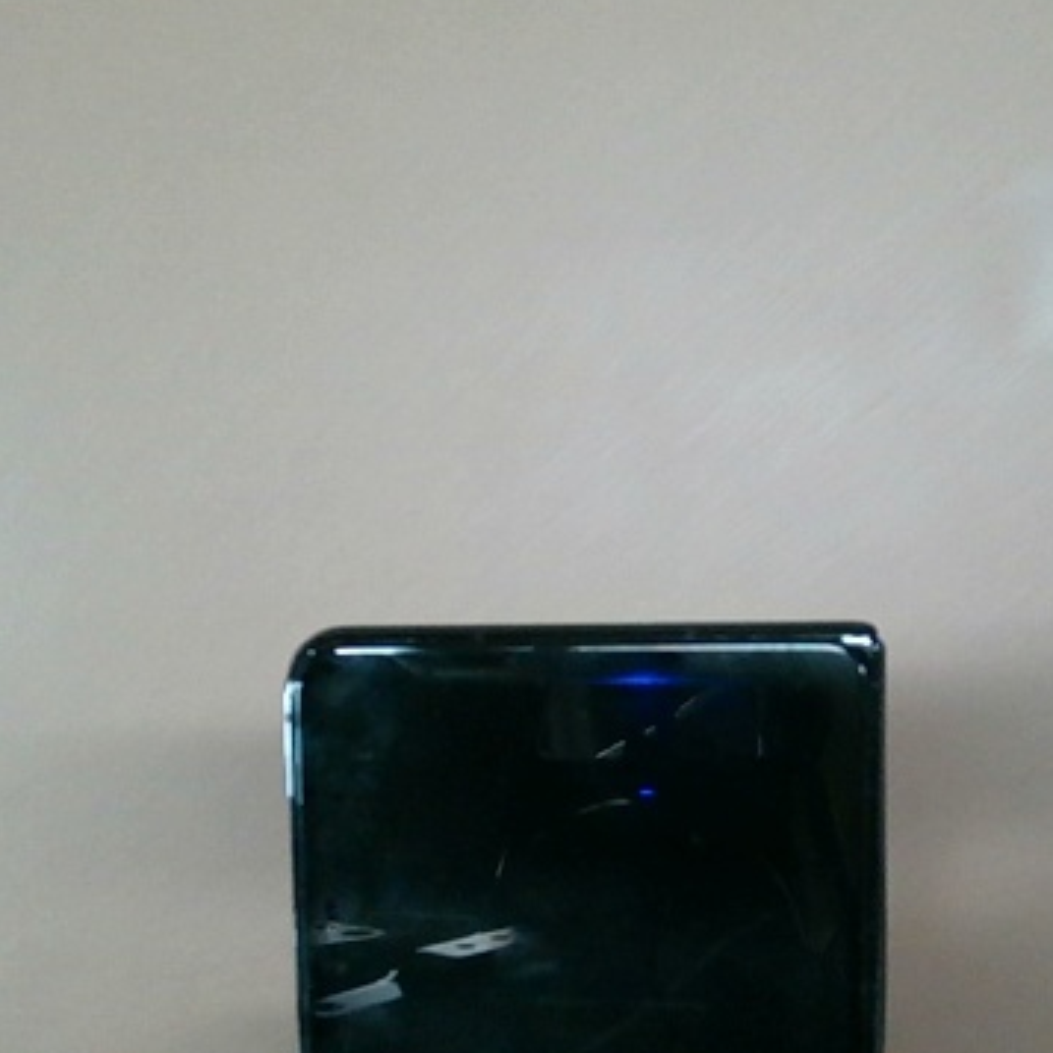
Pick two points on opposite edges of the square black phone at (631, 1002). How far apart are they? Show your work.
Actual span ≈ 6.8 cm
Edge pixels: (299, 1002), (880, 1002)
Apparent span = 880 − 299 = 581 px
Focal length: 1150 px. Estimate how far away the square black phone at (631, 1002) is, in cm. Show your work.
Depth = focal length × actual span ÷ apparent span = 1150 × 6.8 ÷ 581 = 13.5 cm
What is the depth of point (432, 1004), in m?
0.132
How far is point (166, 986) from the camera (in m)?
0.235
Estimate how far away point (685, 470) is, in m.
0.218
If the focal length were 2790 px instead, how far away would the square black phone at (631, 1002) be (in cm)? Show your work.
Depth = focal length × actual span ÷ apparent span = 2790 × 6.8 ÷ 581 = 32.7 cm
